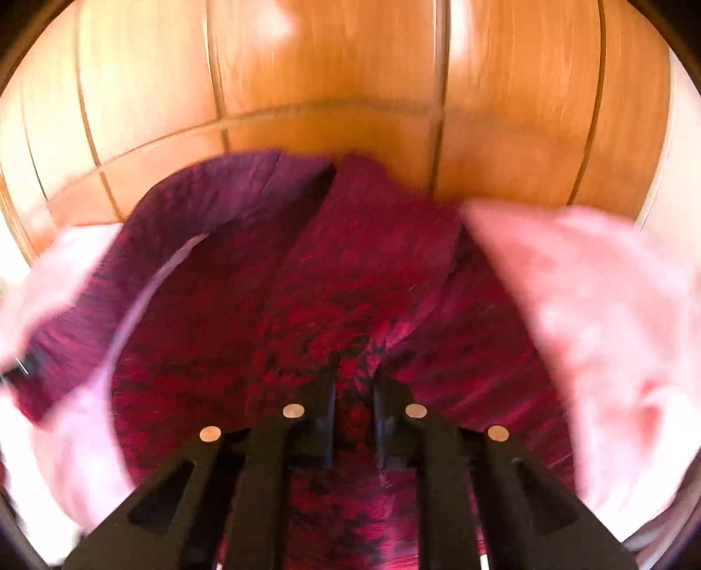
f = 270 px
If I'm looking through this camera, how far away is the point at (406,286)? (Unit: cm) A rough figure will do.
21 cm.
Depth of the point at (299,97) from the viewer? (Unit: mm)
369 mm.
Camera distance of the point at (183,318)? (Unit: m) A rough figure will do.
0.21 m.
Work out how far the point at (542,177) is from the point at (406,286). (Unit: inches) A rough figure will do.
21 in.
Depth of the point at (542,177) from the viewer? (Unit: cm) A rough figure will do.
46 cm.
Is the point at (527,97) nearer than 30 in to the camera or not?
Yes.
